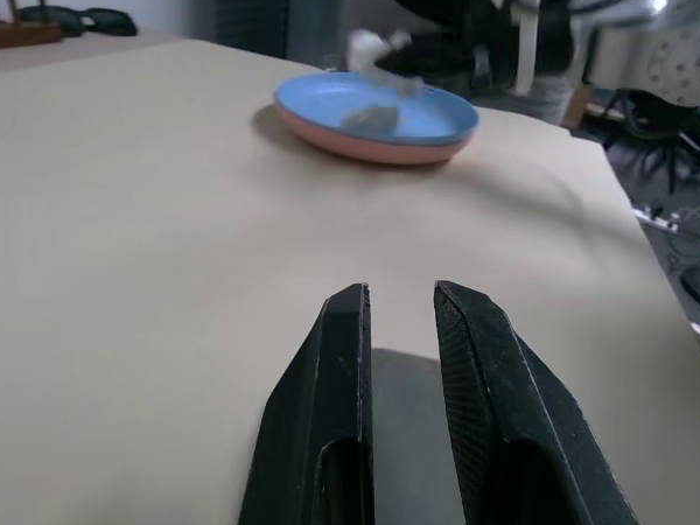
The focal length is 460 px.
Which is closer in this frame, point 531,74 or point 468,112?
point 531,74

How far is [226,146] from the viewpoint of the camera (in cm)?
36.8

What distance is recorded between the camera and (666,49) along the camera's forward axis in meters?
0.293

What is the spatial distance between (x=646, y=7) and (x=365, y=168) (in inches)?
8.73

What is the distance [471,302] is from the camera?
8.2cm

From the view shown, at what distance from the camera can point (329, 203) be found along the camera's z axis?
315 mm

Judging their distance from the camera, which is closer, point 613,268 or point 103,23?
point 613,268

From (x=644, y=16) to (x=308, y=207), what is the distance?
0.259 metres

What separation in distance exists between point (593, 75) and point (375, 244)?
20.5 centimetres

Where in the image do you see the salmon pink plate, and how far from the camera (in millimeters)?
(359,140), 363 millimeters

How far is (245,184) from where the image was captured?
32.1 cm

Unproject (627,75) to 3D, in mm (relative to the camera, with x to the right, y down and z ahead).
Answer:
(194, -132, 311)

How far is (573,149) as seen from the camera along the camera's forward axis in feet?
1.657

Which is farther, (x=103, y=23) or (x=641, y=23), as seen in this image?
(x=103, y=23)

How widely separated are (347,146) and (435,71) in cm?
8.9

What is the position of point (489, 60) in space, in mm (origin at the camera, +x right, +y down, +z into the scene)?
(95, -139, 307)

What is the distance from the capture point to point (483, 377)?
65mm

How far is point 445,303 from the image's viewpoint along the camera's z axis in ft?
0.293
